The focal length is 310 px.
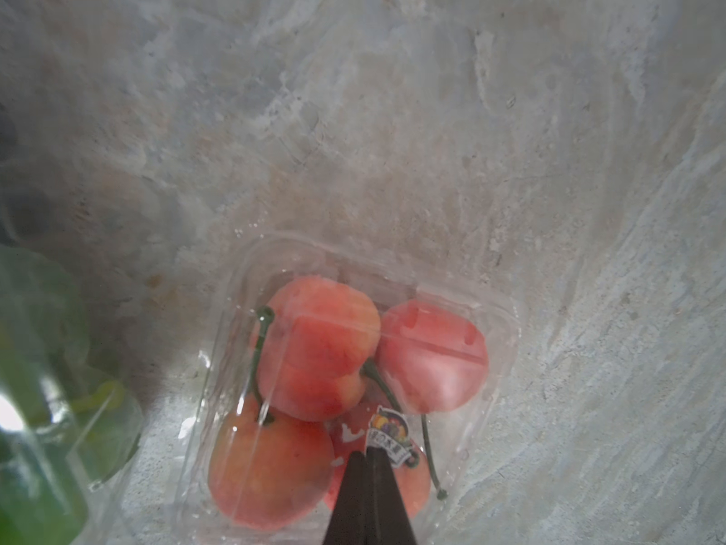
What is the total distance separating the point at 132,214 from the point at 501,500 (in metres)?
0.226

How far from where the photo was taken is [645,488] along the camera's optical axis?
0.688ft

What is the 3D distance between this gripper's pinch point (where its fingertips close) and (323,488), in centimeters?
2.4

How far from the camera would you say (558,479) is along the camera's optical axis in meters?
0.183

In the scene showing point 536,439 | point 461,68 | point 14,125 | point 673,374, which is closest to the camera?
point 14,125

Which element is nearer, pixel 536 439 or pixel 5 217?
pixel 5 217

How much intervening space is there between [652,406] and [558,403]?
8.1cm

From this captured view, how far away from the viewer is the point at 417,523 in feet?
0.524

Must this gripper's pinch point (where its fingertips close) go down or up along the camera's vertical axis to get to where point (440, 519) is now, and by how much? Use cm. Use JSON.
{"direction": "down", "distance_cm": 7.3}

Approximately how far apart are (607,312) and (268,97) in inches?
7.63

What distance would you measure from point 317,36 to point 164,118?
0.185 ft

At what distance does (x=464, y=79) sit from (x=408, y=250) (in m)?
0.066

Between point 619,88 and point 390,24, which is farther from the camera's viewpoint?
point 619,88

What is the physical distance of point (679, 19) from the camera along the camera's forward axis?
143 mm

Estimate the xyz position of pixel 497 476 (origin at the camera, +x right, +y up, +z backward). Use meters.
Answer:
(0.077, -0.109, -0.169)

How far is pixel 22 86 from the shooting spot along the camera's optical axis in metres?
0.090

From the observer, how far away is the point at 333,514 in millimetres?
62

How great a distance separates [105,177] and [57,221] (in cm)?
1.9

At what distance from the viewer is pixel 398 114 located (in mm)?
119

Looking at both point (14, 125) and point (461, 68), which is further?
point (461, 68)

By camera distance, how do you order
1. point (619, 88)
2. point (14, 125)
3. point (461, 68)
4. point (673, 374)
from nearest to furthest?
point (14, 125)
point (461, 68)
point (619, 88)
point (673, 374)

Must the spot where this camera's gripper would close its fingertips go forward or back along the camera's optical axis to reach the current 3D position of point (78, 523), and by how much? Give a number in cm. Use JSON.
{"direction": "back", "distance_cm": 2.4}

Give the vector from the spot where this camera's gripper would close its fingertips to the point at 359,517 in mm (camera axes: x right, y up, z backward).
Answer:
(-2, 8, 31)

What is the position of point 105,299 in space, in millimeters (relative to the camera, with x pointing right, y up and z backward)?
(-88, -9, -104)

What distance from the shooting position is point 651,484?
210mm

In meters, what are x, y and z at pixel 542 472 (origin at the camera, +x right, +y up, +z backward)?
(0.109, -0.113, -0.178)

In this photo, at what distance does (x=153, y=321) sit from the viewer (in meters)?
0.109
